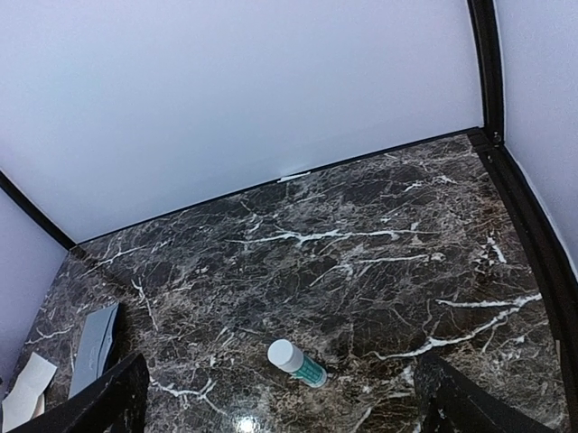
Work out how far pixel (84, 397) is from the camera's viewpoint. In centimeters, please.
6.2 cm
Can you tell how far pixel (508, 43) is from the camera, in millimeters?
292 mm
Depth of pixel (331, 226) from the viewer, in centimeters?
42.9 cm
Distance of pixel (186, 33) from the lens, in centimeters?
40.3 cm
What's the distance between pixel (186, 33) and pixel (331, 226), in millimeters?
366 mm
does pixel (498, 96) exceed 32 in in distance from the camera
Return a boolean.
false
